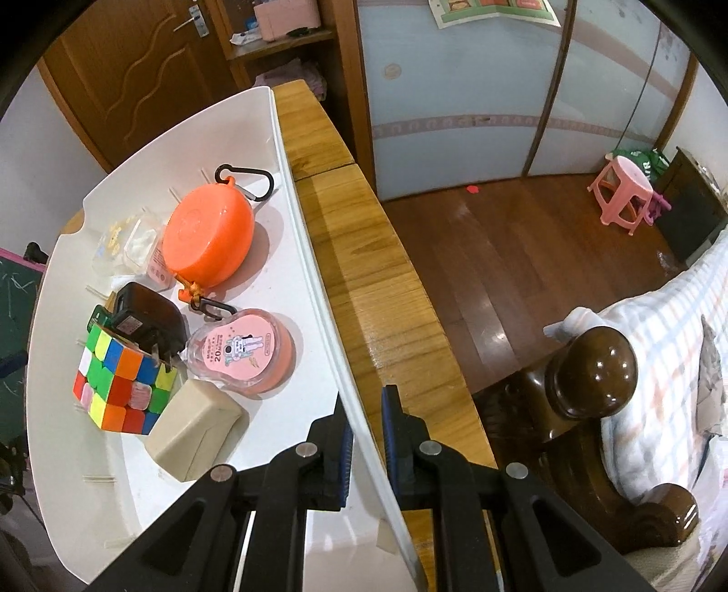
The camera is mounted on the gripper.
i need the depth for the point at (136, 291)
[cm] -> 12.5 cm
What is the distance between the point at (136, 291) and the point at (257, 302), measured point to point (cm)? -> 8.2 cm
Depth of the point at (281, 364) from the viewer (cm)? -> 14.6 cm
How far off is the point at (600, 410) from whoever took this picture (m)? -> 0.226 m
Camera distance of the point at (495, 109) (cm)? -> 70.1 cm
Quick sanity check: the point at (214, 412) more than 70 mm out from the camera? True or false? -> True
